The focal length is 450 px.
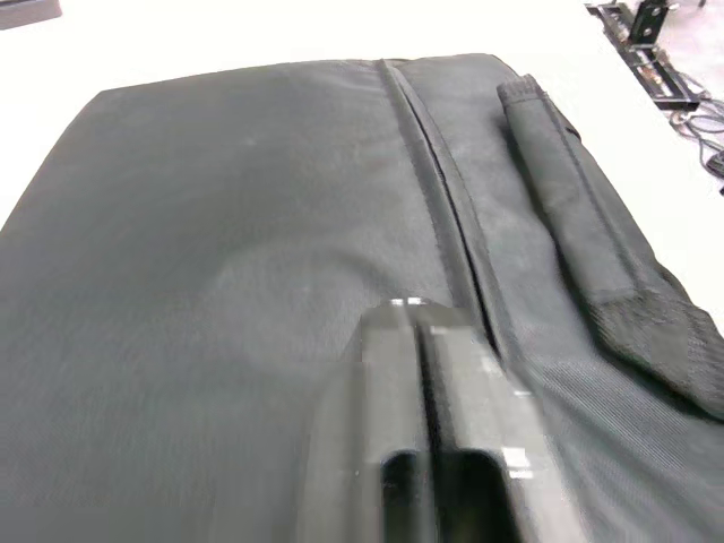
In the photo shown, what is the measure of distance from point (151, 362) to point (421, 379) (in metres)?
0.086

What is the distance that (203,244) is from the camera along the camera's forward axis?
149 mm

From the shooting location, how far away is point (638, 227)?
171 mm

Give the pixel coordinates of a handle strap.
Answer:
[577, 215]

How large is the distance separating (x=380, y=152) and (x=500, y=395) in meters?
0.130

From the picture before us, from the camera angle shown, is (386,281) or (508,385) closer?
(508,385)

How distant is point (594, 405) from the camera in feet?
0.351

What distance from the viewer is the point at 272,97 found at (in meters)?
0.211

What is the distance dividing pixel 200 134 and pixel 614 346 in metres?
0.175

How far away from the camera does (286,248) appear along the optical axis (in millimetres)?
144

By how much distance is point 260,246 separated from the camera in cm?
14.6

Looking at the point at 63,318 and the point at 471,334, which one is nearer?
the point at 471,334

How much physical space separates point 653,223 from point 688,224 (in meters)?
0.014

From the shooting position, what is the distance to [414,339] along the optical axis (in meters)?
0.070

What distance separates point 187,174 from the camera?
0.174m

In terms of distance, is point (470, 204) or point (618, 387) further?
point (470, 204)

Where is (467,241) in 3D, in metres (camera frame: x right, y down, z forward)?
(0.032, -0.008, 0.138)

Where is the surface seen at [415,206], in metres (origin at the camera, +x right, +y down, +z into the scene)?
(0.017, -0.020, 0.151)
